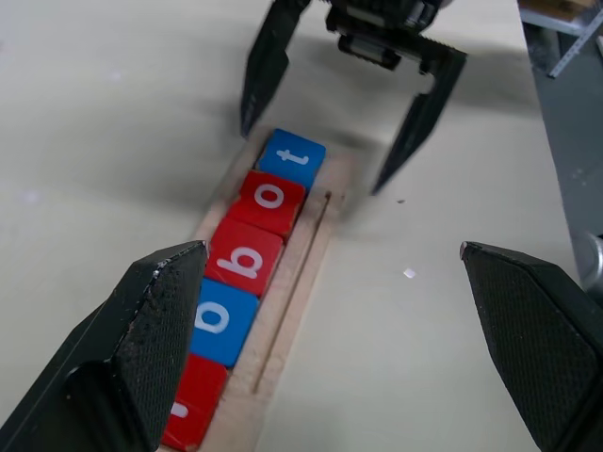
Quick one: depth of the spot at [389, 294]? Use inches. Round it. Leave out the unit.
7
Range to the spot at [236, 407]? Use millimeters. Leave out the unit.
141
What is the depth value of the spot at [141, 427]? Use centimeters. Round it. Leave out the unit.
7
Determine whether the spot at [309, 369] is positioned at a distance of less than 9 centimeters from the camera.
no
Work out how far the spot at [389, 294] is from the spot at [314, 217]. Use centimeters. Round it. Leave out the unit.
5
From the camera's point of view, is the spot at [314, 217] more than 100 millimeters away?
yes
